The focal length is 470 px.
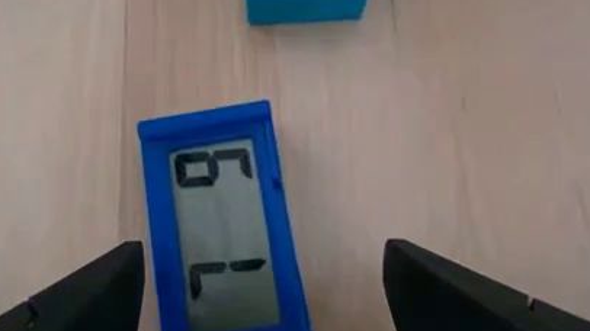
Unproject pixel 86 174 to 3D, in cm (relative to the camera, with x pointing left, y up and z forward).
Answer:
(5.9, -0.3, 12.8)

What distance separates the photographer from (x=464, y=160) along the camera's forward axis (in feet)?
0.44

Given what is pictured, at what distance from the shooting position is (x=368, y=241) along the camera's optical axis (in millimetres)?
127

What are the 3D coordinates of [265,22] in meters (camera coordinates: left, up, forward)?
(0.009, 0.043, 0.143)

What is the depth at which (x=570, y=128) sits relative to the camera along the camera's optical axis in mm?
139

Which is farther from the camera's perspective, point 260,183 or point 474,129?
point 474,129

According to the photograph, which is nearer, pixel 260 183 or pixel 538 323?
pixel 538 323

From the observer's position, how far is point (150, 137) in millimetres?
116

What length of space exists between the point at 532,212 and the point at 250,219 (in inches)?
2.90

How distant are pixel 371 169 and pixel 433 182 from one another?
17mm

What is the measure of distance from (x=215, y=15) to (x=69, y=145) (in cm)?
6.0

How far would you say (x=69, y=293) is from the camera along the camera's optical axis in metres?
0.07

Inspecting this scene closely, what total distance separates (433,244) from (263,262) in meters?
0.05

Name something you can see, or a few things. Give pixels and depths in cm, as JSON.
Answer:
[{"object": "white label", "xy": [227, 237], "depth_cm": 11.4}]

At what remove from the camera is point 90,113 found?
13.3cm

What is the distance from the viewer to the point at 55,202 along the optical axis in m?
0.12

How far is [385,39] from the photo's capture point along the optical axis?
14.5cm

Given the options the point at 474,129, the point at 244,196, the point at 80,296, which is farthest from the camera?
the point at 474,129
